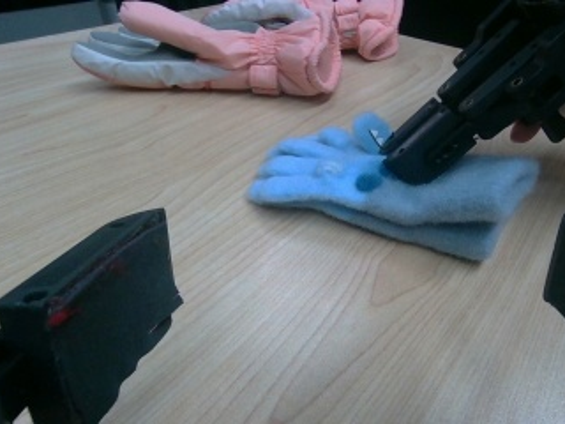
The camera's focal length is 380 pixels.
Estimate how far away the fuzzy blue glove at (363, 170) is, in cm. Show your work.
Actual size ≈ 12.8 cm
Edge pixels: (277, 148), (512, 210)
Apparent size = sqrt((512 - 277)^2 + (210 - 148)^2) = 243 px
Depth = focal length * actual size / apparent size = 380 * 12.8 / 243 = 20.0 cm
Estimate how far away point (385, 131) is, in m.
0.218
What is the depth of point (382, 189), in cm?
18.2
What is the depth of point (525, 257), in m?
0.182
